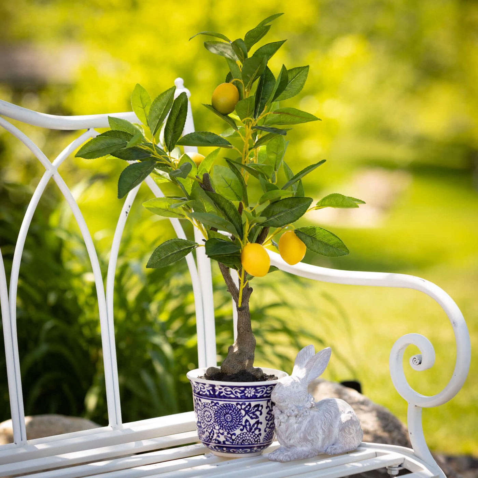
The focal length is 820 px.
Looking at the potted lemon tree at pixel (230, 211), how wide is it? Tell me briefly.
The breadth of the potted lemon tree at pixel (230, 211) is about 34.4 cm.

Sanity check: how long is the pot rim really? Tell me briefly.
Lengthwise, the pot rim comes in at around 15.0 cm.

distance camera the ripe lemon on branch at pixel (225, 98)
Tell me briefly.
The ripe lemon on branch at pixel (225, 98) sits 116.8 cm from the camera.

